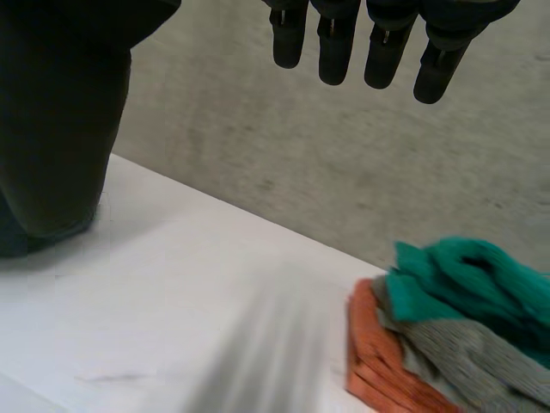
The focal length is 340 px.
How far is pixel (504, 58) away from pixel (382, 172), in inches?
Approx. 11.2 inches
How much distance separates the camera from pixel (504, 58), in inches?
Approx. 23.2 inches
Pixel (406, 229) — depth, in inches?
Approx. 26.9 inches
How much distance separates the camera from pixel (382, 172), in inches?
Approx. 26.3 inches
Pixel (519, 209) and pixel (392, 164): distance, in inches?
Approx. 9.9 inches
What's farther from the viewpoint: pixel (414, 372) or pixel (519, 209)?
Pixel (519, 209)
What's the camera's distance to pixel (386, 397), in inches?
Approx. 12.1 inches
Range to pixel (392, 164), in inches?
Approx. 26.1 inches
